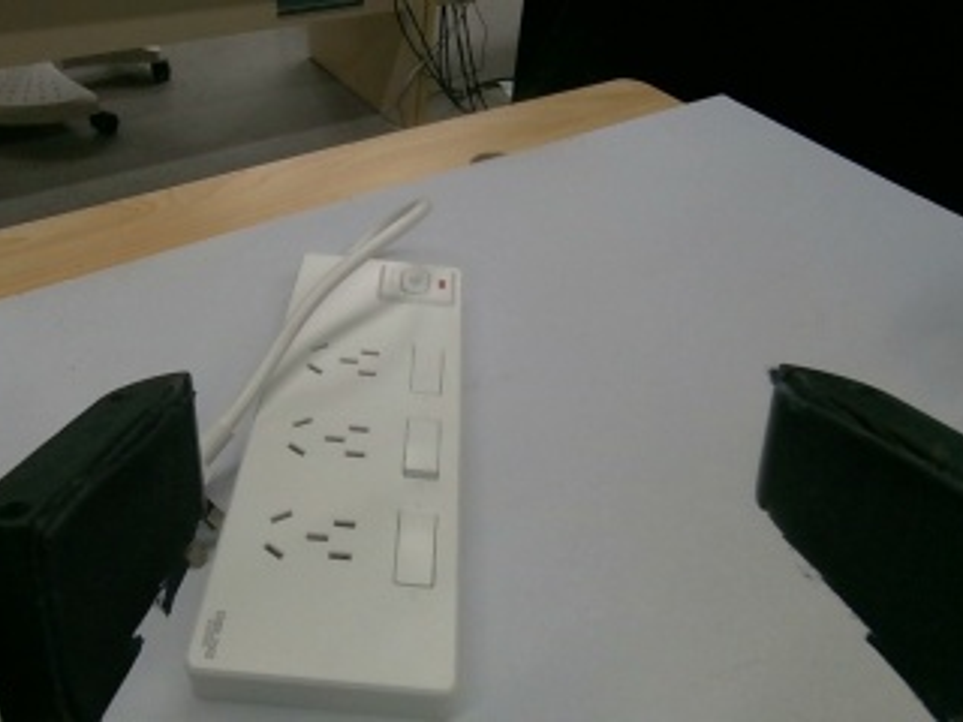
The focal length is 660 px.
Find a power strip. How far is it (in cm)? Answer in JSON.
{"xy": [326, 627], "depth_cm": 21.2}
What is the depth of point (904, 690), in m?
0.24
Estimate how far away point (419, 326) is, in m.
0.32
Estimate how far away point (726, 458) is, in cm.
30.6
